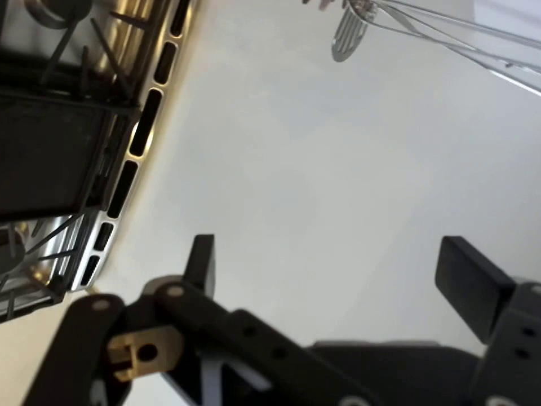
- How far would I have to move to get from pixel (40, 305) to pixel (395, 90) in a straight line in metres? No need to be exact.
- 0.80 m
- Find the depth of pixel (285, 121). I need it in metres. No need to be exact.
- 0.69 m
- Work out how far pixel (48, 146) is from the camera's viewpoint. I need it in metres. No need to be exact.
- 0.65 m
- Of the two, pixel (395, 90) and pixel (108, 267), which is closest to the camera?
- pixel (395, 90)
- I'd like to know the distance between pixel (48, 146) and pixel (31, 159). I need it in metres. No need to be exact.
- 0.03 m
